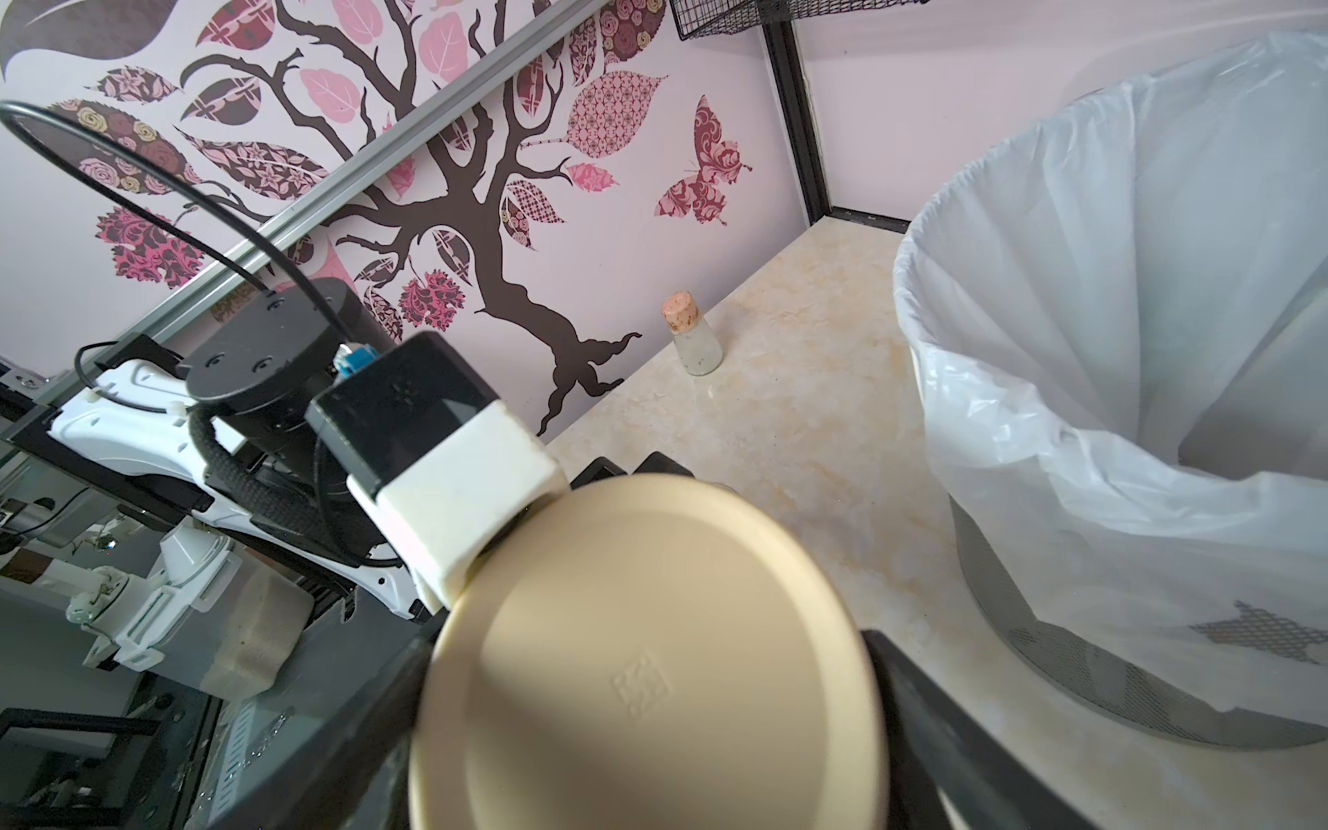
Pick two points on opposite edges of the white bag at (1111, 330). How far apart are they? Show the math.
True span ≈ 27.6 cm
Edges: (1111, 88), (1111, 651)
Span in pixels = 651 − 88 = 563 px
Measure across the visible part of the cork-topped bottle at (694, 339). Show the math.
True span ≈ 12.2 cm
Edges: (673, 295), (709, 372)
Span in pixels = √((709 − 673)² + (372 − 295)²) = 85 px
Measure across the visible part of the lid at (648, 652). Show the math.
True span ≈ 7.3 cm
Edges: (434, 652), (865, 652)
Span in pixels = 865 − 434 = 431 px
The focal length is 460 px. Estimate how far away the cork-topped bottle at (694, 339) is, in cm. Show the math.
Distance = focal length × true span / span in pixels = 460 × 12.2 / 85 = 66.0 cm
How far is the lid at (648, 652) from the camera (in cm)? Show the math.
Distance = focal length × true span / span in pixels = 460 × 7.3 / 431 = 7.8 cm
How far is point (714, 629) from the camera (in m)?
0.081
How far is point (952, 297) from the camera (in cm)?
25.4
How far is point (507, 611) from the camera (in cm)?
8.6
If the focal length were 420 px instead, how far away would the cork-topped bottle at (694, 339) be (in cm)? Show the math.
Distance = focal length × true span / span in pixels = 420 × 12.2 / 85 = 60.3 cm
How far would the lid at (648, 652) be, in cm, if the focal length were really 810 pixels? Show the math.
Distance = focal length × true span / span in pixels = 810 × 7.3 / 431 = 13.7 cm
